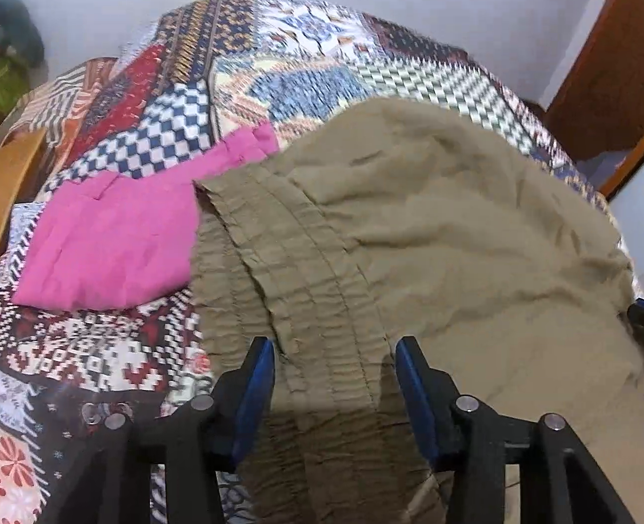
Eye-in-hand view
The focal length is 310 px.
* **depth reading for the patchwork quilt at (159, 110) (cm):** 28.5
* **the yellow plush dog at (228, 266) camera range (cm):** not found
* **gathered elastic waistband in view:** true
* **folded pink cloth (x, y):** (114, 240)
